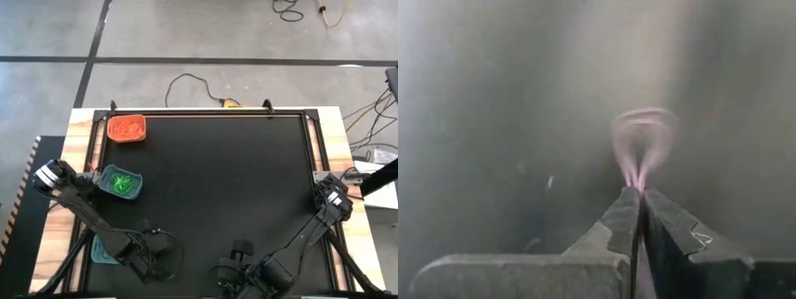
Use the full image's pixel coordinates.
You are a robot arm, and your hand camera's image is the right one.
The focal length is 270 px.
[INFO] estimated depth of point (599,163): 0.139 metres
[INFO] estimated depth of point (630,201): 0.090 metres
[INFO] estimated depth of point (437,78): 0.144 metres
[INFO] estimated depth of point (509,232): 0.139 metres
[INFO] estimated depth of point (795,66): 0.137 metres
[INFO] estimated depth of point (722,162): 0.137 metres
